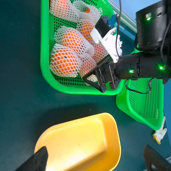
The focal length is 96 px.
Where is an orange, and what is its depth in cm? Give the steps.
Location: (63, 60)
Opposite edges: (59, 76), (70, 48)
Apparent span = √((70 - 59)² + (76 - 48)²) = 30 px
Actual span ≈ 8.0 cm
Distance from the camera = focal length · actual span / apparent span = 96 · 8.0 / 30 = 25.6 cm
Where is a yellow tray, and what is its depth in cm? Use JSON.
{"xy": [114, 133], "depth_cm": 33.5}
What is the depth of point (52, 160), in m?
0.259
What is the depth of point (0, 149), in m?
0.213
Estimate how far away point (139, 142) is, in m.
0.478
